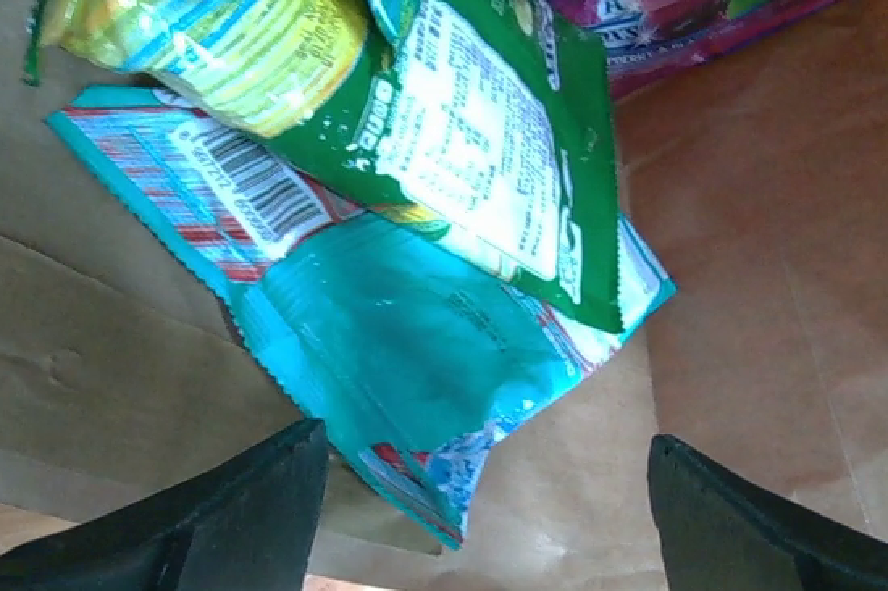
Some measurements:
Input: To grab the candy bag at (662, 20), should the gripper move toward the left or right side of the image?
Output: Right.
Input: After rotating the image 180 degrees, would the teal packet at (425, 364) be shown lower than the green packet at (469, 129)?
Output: No.
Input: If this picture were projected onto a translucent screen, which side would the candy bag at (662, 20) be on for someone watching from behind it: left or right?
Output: Left.
